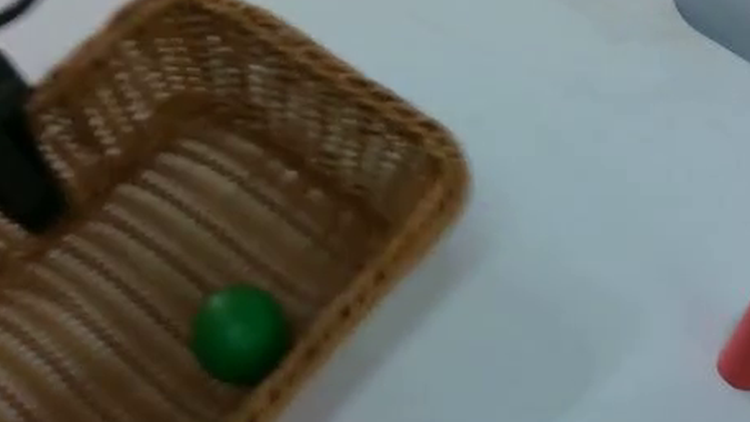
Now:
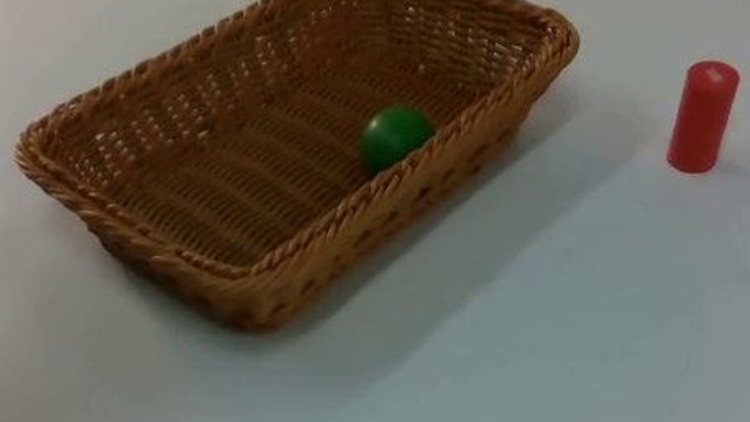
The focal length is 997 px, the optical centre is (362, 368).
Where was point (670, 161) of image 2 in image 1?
[717, 370]
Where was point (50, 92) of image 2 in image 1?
hidden
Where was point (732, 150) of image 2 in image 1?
out of view
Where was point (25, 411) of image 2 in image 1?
out of view
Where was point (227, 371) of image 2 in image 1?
out of view
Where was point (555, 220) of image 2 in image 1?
out of view
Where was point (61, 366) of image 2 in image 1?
out of view
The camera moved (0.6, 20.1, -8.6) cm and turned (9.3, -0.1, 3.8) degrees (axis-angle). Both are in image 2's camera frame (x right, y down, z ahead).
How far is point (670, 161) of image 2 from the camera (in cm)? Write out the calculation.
Match in image 1: (717, 370)
Lens distortion: small
Without the rotation = (717, 370) rotated by (-9.3, 0.1, -3.8) degrees = (728, 509)
Shift in y = 509 - 161 = 348 px
Pixels from centre = 509 - 368 = 141 px
Depth = (focal length × move down - pixels from centre × move ahead) / shift = (997 × 20.1 - 141 × (-8.6)) / 348 = (20039.7 - (-1212.6)) / 348 = 21252.3 / 348 = 61.1 cm
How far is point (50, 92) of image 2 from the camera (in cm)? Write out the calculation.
Match in image 1: hidden, so can't triangulate
Depth by eye ≈ 67.9 cm
